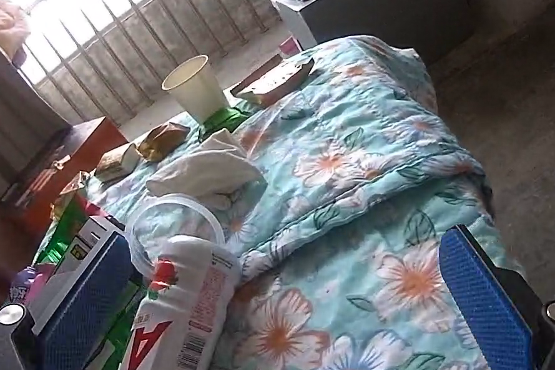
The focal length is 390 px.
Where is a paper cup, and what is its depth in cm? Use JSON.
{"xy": [193, 85], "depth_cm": 49.7}
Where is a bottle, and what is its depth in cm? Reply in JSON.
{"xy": [193, 274], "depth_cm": 25.1}
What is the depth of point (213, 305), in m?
0.248
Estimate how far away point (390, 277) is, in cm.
23.6
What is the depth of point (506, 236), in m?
0.681
